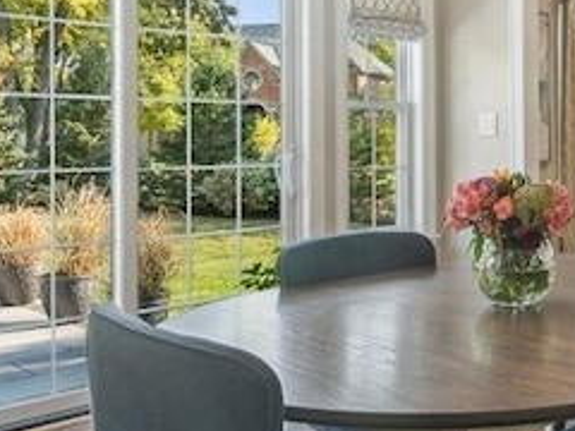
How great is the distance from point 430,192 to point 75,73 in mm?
2001

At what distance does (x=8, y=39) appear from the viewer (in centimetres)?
353

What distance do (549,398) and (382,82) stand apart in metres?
3.43

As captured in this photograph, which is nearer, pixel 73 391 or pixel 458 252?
pixel 73 391

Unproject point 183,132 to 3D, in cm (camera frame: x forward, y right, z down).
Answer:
(392, -45, -38)

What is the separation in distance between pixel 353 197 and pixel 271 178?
1.70ft

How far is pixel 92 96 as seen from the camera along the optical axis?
12.1 feet

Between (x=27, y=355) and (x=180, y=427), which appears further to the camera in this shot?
(x=27, y=355)

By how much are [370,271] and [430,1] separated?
2561 millimetres

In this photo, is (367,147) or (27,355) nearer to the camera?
(27,355)

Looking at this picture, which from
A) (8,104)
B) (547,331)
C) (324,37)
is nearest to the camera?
(547,331)

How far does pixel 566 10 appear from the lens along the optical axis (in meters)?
5.61

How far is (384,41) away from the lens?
457 cm

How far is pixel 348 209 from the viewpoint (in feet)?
14.5

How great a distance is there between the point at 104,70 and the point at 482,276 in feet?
7.40

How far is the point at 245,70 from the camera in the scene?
4084 mm

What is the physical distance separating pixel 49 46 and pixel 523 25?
7.52ft

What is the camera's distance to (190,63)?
3.92m

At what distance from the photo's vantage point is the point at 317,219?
4.25 meters

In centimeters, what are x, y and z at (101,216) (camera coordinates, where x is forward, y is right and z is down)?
(379, -76, -1)

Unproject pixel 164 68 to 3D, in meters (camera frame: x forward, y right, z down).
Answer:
(3.85, -0.52, -0.66)

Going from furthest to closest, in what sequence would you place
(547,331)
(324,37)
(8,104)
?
(324,37)
(8,104)
(547,331)

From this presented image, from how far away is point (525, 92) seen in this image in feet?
14.0
